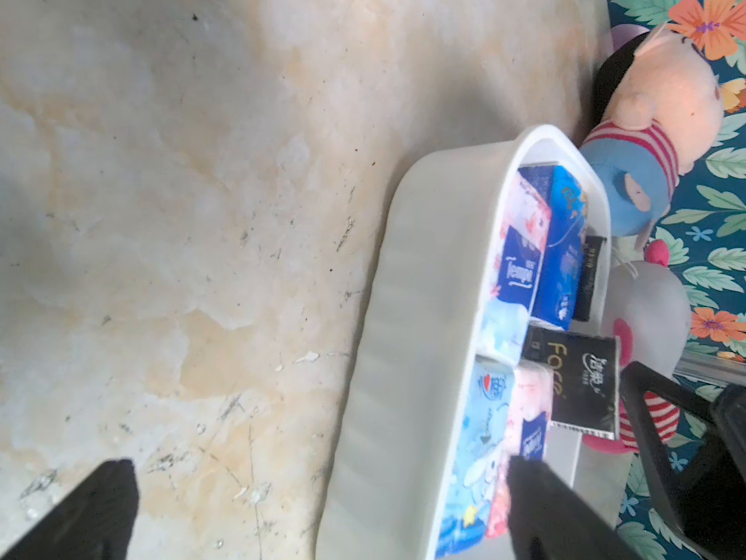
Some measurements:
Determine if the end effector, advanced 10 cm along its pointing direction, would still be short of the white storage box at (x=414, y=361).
no

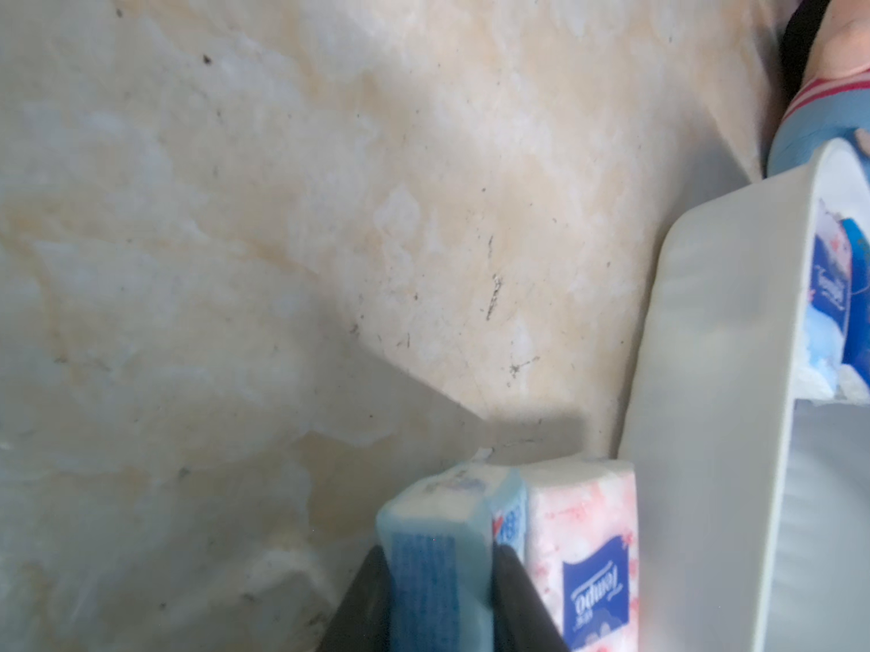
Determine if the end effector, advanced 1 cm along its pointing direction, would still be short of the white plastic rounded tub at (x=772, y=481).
yes

